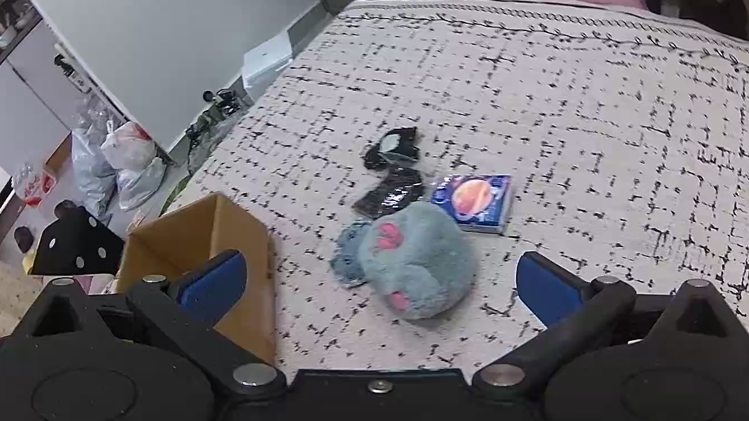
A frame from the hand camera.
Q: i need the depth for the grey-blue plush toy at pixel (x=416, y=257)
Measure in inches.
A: ~11.2 inches
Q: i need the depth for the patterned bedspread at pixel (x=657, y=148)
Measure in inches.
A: ~12.4 inches
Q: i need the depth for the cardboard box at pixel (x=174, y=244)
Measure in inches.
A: ~16.9 inches
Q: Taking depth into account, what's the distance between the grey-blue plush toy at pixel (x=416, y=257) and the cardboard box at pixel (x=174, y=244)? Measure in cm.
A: ~29.6 centimeters
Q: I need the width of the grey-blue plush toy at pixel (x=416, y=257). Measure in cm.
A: ~7.7 centimeters
